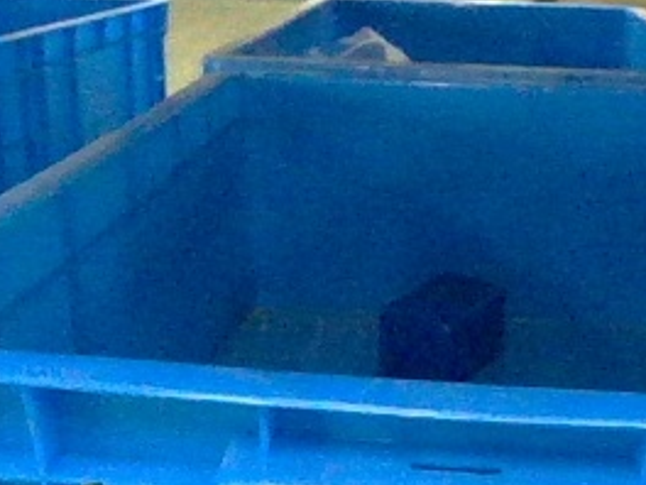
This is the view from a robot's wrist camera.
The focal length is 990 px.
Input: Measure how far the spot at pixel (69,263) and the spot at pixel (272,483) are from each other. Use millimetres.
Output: Roughly 192 millimetres in a straight line.
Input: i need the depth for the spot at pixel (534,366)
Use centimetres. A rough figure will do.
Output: Estimated at 57 centimetres.
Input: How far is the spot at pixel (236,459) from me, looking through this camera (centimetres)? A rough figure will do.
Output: Somewhere near 21 centimetres.
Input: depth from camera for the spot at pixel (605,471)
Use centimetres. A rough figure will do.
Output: Its depth is about 20 centimetres.
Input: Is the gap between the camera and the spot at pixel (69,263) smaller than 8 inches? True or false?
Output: False.
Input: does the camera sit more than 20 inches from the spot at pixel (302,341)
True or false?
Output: True.
